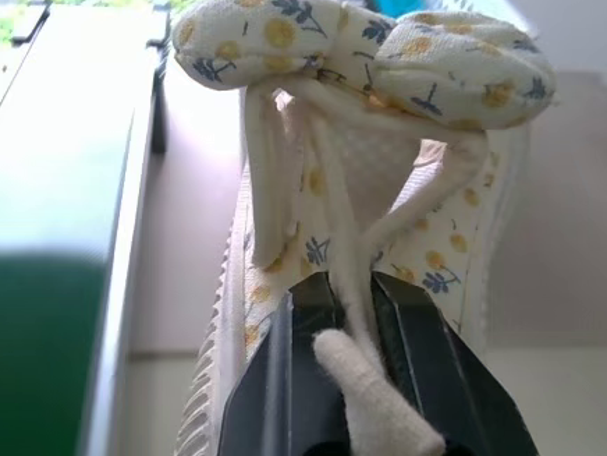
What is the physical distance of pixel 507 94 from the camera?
108mm

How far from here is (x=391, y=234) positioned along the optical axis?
113mm

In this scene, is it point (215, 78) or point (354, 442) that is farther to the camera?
point (215, 78)

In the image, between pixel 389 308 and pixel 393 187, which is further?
pixel 393 187

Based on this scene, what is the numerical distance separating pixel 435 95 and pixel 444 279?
0.124 feet

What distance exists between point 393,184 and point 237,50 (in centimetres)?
4.5

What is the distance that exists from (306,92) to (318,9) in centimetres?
1.5

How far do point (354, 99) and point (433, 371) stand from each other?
0.061 m

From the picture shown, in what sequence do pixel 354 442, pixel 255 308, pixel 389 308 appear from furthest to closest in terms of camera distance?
pixel 255 308, pixel 389 308, pixel 354 442

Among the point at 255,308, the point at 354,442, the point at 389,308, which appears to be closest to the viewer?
the point at 354,442

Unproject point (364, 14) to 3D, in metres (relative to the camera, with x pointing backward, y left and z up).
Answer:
(-0.108, -0.012, 0.041)

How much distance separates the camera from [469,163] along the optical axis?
0.116 m

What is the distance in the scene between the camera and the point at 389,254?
113mm

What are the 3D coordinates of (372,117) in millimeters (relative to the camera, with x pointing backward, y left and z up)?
(-109, -14, 22)

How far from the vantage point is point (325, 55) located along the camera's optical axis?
0.339 ft

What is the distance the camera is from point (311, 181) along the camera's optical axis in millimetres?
111

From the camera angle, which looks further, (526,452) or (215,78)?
(215,78)

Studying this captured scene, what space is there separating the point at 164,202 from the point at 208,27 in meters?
0.285

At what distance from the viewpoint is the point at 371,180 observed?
120 mm

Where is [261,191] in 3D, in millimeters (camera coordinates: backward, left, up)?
(-109, 8, 7)

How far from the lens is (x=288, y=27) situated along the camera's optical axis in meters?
0.100

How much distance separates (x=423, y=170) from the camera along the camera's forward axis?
12.1 cm
